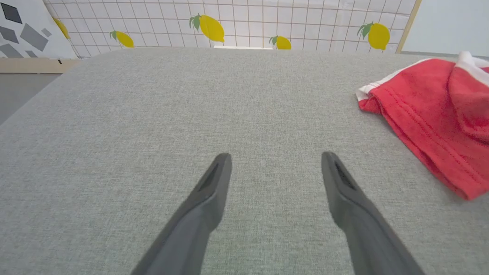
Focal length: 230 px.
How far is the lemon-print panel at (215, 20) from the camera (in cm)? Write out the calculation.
Real size ≈ 126.8 cm
Endpoints: (58, 20), (412, 20)
Apparent size = 412 − 58 = 354 px
Distance = focal length × real size / apparent size = 230 × 126.8 / 354 = 82.4 cm
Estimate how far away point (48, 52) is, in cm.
91.1
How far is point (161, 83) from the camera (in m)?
0.273
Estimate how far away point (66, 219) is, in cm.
15.7
